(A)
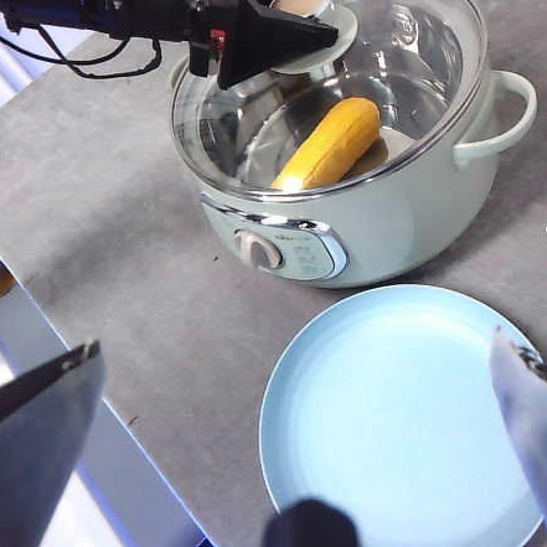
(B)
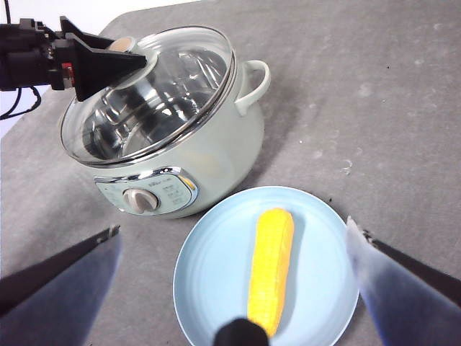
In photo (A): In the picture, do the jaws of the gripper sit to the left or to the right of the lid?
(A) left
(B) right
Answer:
(A) left
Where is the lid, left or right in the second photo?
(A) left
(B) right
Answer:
(A) left
